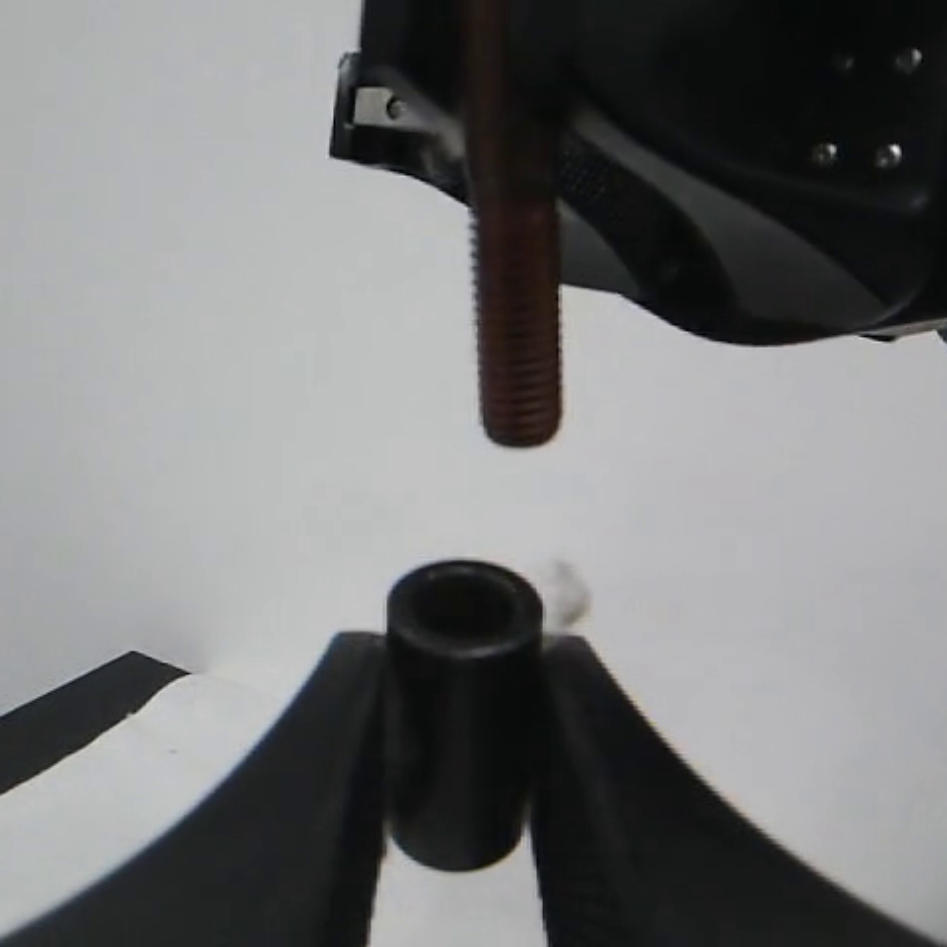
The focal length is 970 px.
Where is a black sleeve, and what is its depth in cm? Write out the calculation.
Pixel: (466, 750)
Edges: (464, 561), (464, 871)
Size in pixels = 871 - 561 = 310 px
Real size ≈ 3.5 cm
Distance = focal length * real size / size in pixels = 970 * 3.5 / 310 = 11.0 cm
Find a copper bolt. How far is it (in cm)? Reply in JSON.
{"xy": [515, 296], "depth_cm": 11.2}
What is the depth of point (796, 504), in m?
0.606
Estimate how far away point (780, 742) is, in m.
0.652
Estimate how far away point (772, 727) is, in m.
0.651
